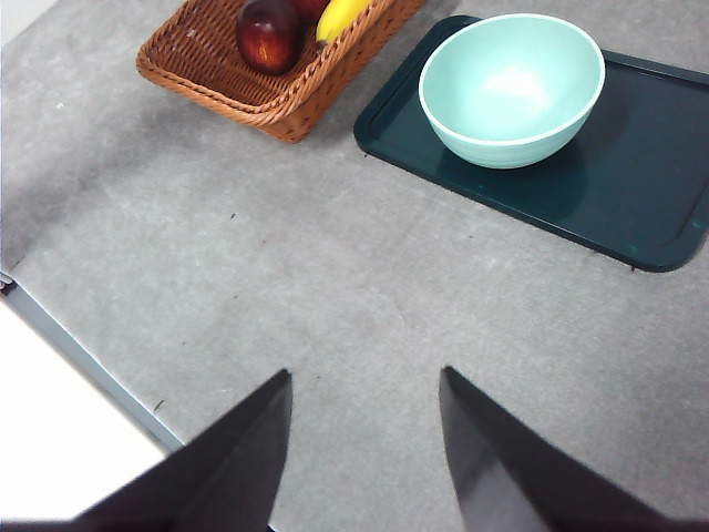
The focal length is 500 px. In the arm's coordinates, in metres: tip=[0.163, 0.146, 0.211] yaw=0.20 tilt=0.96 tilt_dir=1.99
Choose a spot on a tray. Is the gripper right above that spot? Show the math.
Tray: at (632, 166)
Where the gripper would land: (463, 493)
Error right in the picture: about 0.136 m
Error up in the picture: about 0.201 m
Picture right, in the arm's axes = (cos(yaw), sin(yaw)) = (cos(0.20), sin(0.20)) = (0.980, 0.199)
Picture up, in the arm's axes = (-sin(yaw), cos(yaw)) = (-0.199, 0.980)
Move = error right * picture right + error up * picture up = 0.136 * (0.980, 0.199) + 0.201 * (-0.199, 0.980) = (0.093, 0.224) m
New position = tip + move = (0.163, 0.146) + (0.093, 0.224) = (0.256, 0.370) m
Distance to move = sqrt(0.093^2 + 0.224^2) = 0.243 m
Lined up (within 0.02 m)? 0.243 >= 0.02, so no
